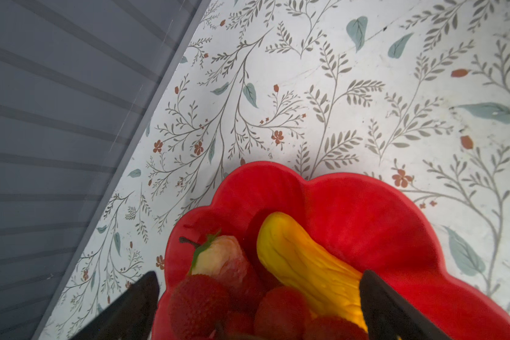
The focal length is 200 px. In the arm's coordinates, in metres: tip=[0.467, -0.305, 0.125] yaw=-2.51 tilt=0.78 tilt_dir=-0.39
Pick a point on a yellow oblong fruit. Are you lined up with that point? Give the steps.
Yellow oblong fruit: pixel (304, 260)
Going straight down, the gripper lands at: (300, 251)
Offset right in the picture ≈ 0.003 m
Offset up in the picture ≈ -0.006 m
Picture right, in the arm's axes = (cos(yaw), sin(yaw)) = (cos(-2.51), sin(-2.51)) = (-0.807, -0.590)
Picture up, in the arm's axes = (-sin(yaw), cos(yaw)) = (0.590, -0.807)
Move = offset right × picture right + offset up × picture up = 0.003 × (-0.807, -0.590) + (-0.006) × (0.590, -0.807) = (-0.006, 0.003) m
New position = tip + move = (0.467, -0.305) + (-0.006, 0.003) = (0.461, -0.302) m
Distance to move = √((-0.006)² + 0.003²) = 0.007 m
Lined up (within 0.02 m)? 0.007 < 0.02, so yes
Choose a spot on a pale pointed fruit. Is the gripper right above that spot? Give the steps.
Pale pointed fruit: pixel (219, 260)
Going straight down, the gripper lands at: (300, 251)
Offset right in the picture ≈ -0.063 m
Offset up in the picture ≈ -0.008 m
Picture right, in the arm's axes = (cos(yaw), sin(yaw)) = (cos(-2.51), sin(-2.51)) = (-0.807, -0.590)
Picture up, in the arm's axes = (-sin(yaw), cos(yaw)) = (0.590, -0.807)
Move = offset right × picture right + offset up × picture up = -0.063 × (-0.807, -0.590) + (-0.008) × (0.590, -0.807) = (0.046, 0.044) m
New position = tip + move = (0.467, -0.305) + (0.046, 0.044) = (0.513, -0.261) m
Distance to move = √(0.046² + 0.044²) = 0.064 m
Lined up (within 0.02 m)? 0.064 ≥ 0.02, so no
